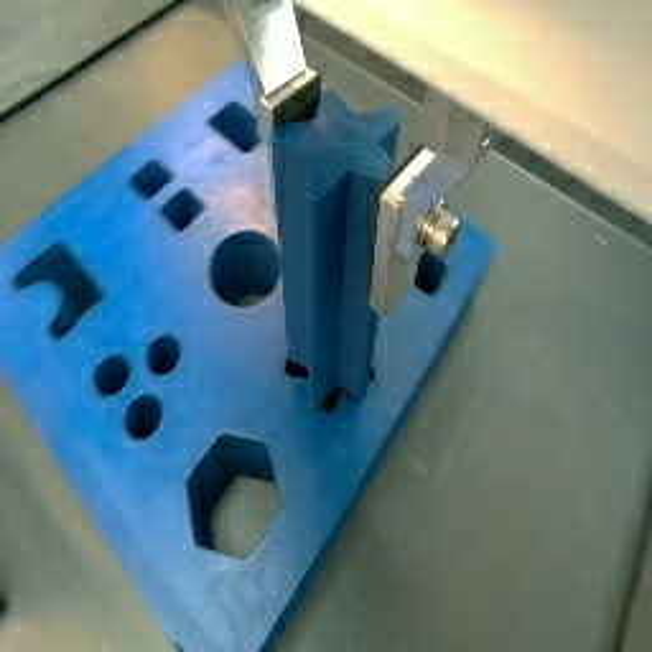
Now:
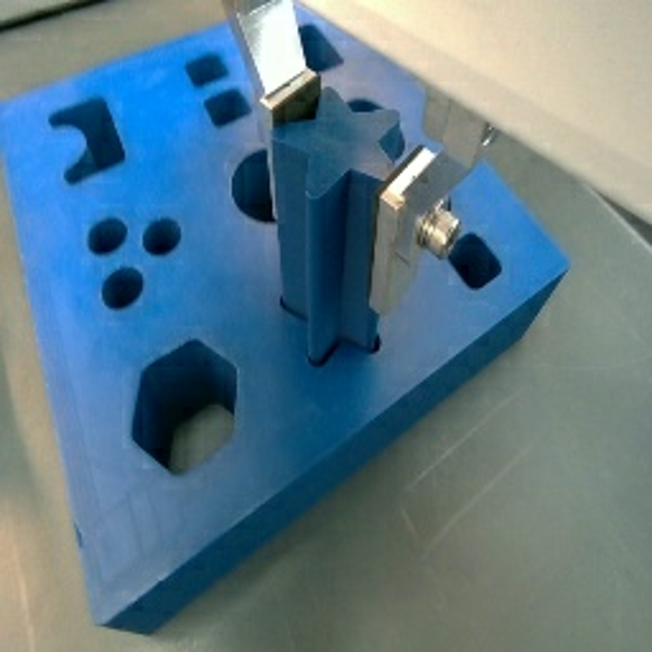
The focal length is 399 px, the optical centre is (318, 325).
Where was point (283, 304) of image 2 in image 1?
[291, 338]
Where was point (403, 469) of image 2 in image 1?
[404, 428]
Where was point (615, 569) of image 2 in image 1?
[567, 431]
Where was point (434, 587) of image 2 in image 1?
[449, 505]
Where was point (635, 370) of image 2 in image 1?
[549, 279]
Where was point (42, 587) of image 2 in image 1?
out of view
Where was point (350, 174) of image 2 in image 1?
moved
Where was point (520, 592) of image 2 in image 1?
[510, 479]
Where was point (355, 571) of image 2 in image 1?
[389, 522]
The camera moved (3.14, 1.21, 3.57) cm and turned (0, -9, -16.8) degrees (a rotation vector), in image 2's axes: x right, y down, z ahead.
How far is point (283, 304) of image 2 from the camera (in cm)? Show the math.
Match in image 1: (291, 338)
Lens distortion: small
Without the rotation = (291, 338) rotated by (0, 9, 16.8) degrees = (350, 339)
Parallax in x = 350 − 283 = 67 px
Pixels from centre = 350 − 318 = 32 px
Depth = (focal length × move right − pixels from centre × move ahead) / parallax = (399 × 3.14 − 32 × 3.57) / 67 = (1252.86 − 114.24) / 67 = 1138.62 / 67 = 17.0 cm
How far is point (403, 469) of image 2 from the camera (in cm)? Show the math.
Match in image 1: (404, 428)
Lens distortion: small, but non-square pixels can throw off triangulation
Estimated depth ≈ 20.1 cm
